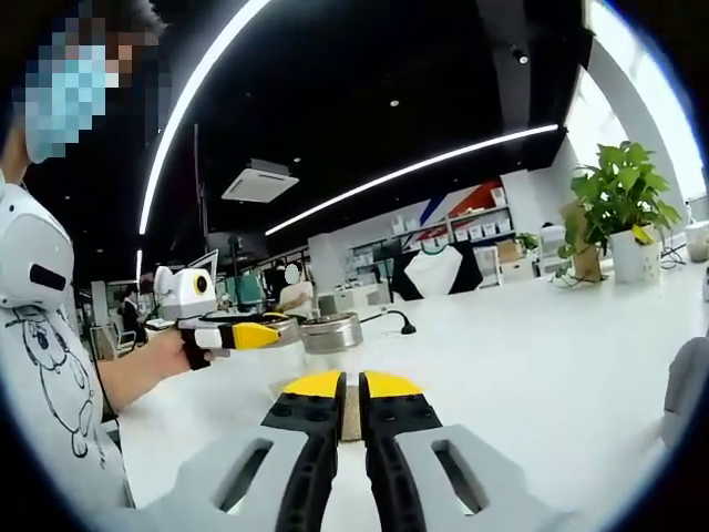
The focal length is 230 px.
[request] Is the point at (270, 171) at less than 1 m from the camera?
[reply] Nope
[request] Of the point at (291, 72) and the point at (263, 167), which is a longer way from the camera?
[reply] The point at (263, 167)
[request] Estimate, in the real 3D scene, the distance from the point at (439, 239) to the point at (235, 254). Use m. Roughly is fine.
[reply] Approximately 4.4 m
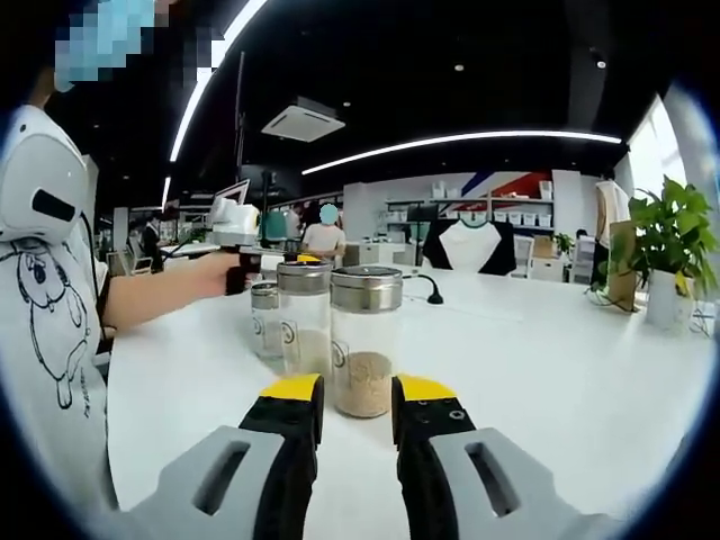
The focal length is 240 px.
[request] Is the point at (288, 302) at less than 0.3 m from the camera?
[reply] Yep
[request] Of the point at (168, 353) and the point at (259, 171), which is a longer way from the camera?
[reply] The point at (259, 171)
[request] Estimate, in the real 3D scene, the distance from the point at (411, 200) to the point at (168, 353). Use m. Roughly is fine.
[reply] Approximately 5.6 m
